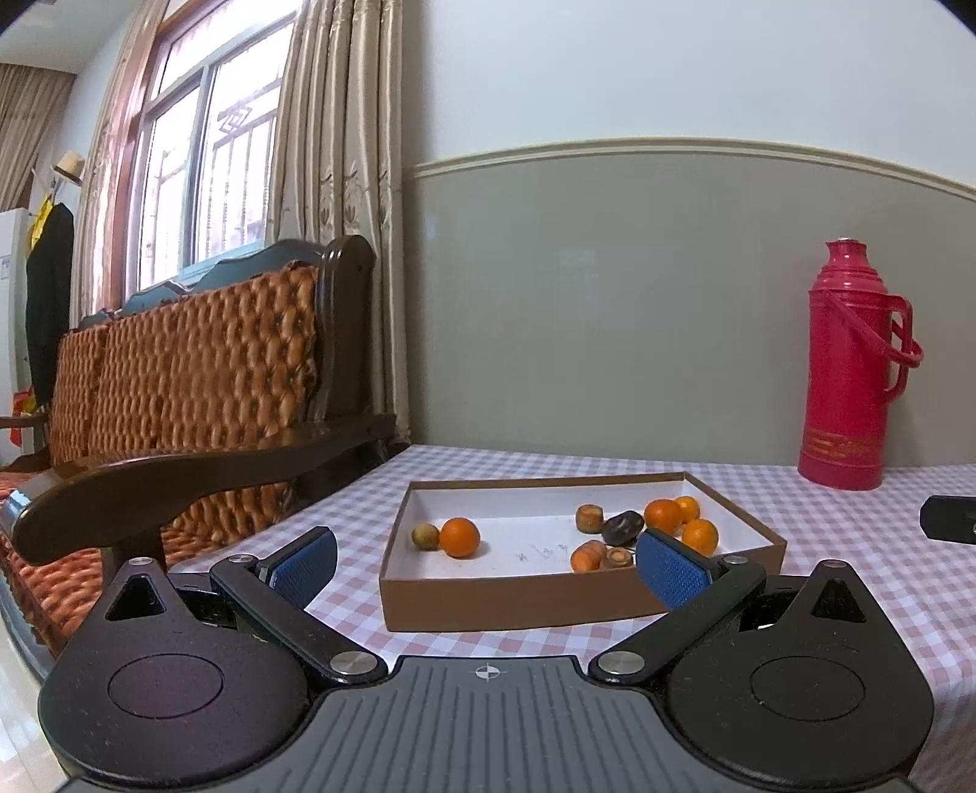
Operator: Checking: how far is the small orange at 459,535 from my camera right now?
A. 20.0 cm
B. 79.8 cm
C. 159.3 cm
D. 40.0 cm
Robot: D. 40.0 cm
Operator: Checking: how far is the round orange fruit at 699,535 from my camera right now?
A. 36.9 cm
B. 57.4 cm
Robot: A. 36.9 cm
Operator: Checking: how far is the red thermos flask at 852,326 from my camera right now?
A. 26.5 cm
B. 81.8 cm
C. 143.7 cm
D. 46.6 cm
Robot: D. 46.6 cm
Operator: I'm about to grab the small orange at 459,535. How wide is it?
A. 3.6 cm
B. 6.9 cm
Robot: A. 3.6 cm
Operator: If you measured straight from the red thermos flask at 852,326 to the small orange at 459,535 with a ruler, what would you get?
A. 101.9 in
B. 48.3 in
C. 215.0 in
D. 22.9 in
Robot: D. 22.9 in
